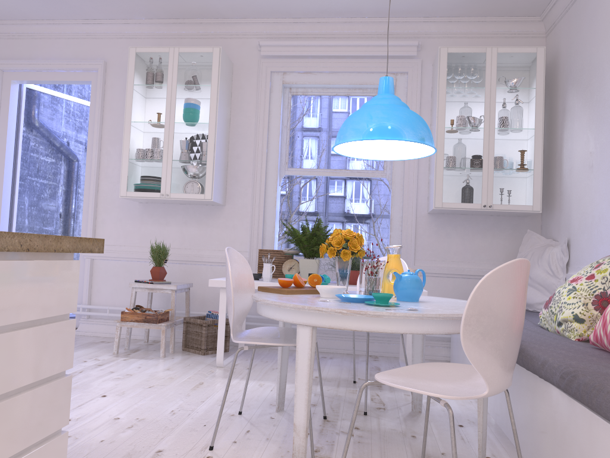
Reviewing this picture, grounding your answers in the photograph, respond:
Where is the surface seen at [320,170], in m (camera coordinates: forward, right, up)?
(4.84, 0.14, 0.53)

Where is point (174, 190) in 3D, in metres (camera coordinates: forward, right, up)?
(4.43, -1.10, 0.32)

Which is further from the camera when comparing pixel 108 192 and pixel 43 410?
pixel 108 192

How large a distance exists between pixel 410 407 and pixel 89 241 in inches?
83.0

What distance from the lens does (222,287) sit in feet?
12.2

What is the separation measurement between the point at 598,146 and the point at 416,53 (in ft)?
5.86

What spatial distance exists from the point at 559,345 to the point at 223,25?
3946mm

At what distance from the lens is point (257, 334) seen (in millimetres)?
2553

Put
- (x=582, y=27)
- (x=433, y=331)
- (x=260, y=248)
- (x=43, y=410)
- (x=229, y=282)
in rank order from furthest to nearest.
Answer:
(x=260, y=248) → (x=582, y=27) → (x=229, y=282) → (x=433, y=331) → (x=43, y=410)

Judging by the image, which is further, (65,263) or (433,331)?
(433,331)

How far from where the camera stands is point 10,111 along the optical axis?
16.9 ft

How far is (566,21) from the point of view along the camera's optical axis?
4.07 m

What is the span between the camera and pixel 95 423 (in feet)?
8.00

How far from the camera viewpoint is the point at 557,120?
4.16 m

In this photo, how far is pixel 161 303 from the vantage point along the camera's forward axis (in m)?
4.80

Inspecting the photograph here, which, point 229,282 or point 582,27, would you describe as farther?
point 582,27

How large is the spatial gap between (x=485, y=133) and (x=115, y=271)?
3445 millimetres

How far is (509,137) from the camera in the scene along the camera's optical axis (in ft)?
13.6

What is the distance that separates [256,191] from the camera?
4.75m

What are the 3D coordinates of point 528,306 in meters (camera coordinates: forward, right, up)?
(3.95, 1.67, -0.58)

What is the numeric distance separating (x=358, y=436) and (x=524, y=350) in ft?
2.74

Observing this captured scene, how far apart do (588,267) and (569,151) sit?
151 centimetres

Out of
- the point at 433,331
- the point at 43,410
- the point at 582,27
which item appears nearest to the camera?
the point at 43,410
